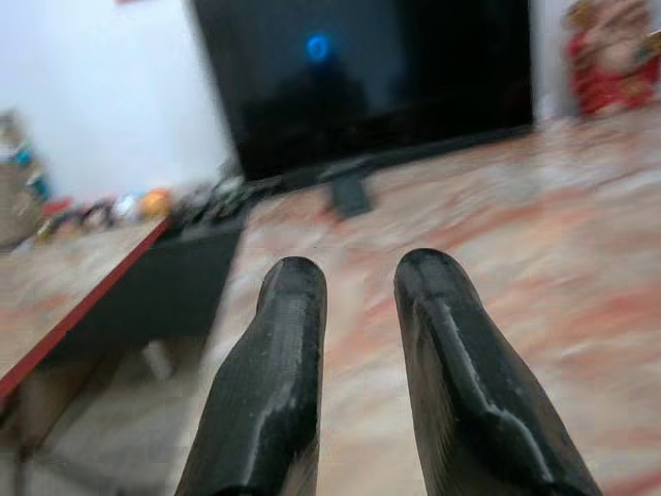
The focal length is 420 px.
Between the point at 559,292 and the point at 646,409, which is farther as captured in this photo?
the point at 559,292

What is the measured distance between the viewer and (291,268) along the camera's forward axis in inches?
3.83

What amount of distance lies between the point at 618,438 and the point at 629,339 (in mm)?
94

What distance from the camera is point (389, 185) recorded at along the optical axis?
2.705ft

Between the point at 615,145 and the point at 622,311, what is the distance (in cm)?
60.1

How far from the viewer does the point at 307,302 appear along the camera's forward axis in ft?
0.265

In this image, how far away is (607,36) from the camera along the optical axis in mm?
1060

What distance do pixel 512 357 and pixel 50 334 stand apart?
2.224ft

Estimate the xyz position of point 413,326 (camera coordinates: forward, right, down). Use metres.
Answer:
(0.083, 0.017, 0.016)

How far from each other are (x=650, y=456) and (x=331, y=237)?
18.46 inches

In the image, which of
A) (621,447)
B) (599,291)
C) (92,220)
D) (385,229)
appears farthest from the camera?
(92,220)

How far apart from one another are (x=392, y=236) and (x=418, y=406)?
511 mm

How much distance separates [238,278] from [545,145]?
2.320 ft

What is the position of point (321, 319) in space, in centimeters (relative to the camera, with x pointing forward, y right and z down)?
(8.2, -0.2, 1.4)

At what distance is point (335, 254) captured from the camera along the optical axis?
580mm

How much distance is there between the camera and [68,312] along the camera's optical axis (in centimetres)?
62.8

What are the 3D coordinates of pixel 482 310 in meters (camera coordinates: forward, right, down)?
(0.076, 0.028, 0.012)

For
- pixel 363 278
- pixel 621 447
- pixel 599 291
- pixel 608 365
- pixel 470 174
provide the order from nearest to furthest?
pixel 621 447 < pixel 608 365 < pixel 599 291 < pixel 363 278 < pixel 470 174

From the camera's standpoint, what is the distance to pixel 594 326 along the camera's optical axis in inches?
12.73

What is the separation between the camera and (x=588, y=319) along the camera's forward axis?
1.087ft

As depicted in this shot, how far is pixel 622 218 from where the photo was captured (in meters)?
0.463

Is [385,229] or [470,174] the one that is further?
[470,174]

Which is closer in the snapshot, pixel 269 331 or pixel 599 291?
pixel 269 331
